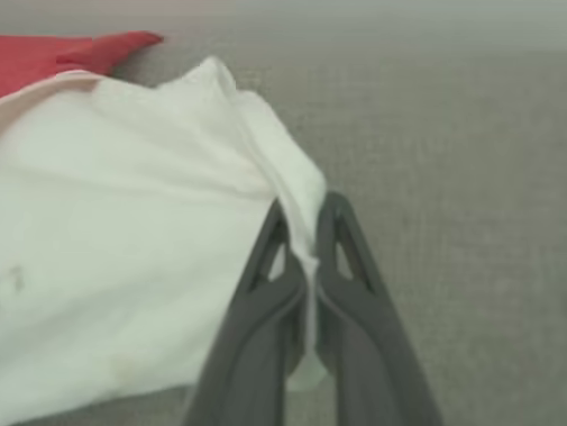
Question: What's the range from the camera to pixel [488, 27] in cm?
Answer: About 47.3 centimetres.

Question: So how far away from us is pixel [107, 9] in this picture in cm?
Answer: About 46.8 centimetres.

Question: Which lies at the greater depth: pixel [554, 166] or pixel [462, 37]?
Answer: Pixel [462, 37].

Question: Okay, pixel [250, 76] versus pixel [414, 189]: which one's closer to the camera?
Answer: Pixel [414, 189].

